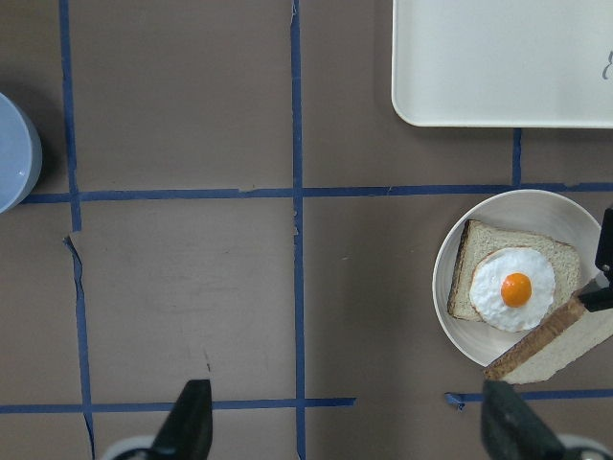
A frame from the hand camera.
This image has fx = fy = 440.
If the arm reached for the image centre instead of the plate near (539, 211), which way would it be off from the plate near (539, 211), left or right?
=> left
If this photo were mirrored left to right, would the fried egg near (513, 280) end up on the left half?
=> yes
